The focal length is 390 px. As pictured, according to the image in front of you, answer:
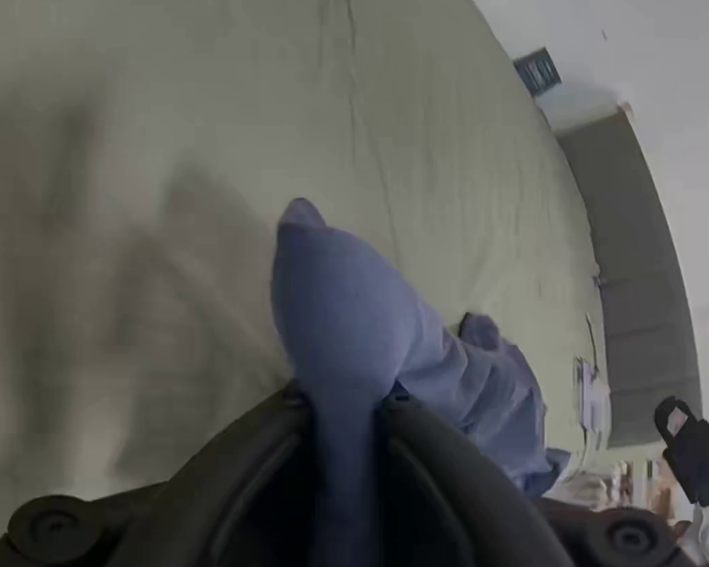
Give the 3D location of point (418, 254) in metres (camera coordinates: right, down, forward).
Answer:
(0.051, -0.023, 0.308)

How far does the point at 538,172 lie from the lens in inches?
30.20

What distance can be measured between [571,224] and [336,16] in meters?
0.90

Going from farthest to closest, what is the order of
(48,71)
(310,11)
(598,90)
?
1. (598,90)
2. (310,11)
3. (48,71)

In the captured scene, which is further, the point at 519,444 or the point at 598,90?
the point at 598,90

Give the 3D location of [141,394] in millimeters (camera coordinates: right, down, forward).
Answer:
(-83, 47, 137)

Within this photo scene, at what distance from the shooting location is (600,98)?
1.17 meters

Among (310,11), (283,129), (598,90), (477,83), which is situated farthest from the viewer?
(598,90)

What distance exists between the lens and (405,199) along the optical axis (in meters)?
0.31

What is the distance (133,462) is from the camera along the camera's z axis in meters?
0.13

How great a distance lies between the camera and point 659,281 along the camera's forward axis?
0.92 metres

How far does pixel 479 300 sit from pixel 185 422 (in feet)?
1.04

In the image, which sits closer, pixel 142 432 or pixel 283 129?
pixel 142 432

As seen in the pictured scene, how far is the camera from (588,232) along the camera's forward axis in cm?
107.0

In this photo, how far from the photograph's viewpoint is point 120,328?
0.13 meters

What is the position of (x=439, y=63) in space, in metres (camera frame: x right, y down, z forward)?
(0.114, -0.283, 0.442)

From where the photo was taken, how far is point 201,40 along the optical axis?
168 millimetres

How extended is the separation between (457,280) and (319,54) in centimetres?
23.1

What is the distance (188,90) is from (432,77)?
33.9cm

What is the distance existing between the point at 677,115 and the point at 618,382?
3.790 ft

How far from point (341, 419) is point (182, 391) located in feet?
0.30

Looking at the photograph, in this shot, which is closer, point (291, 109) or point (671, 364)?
point (291, 109)

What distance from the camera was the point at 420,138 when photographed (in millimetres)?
348
